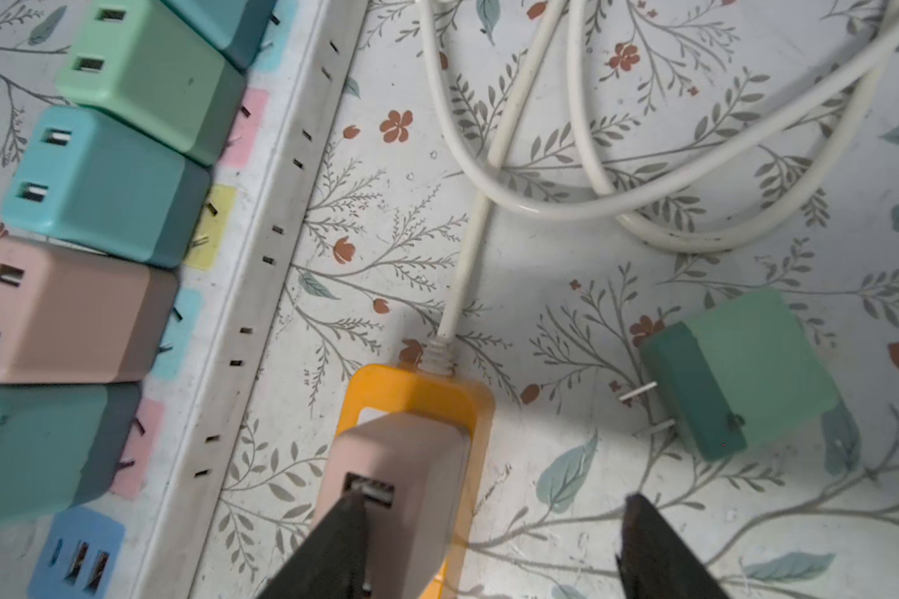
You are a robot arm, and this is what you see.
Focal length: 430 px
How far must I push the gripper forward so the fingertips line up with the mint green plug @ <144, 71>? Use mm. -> 97 millimeters.
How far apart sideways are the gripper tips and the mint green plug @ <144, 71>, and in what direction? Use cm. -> 12 centimeters to the left.
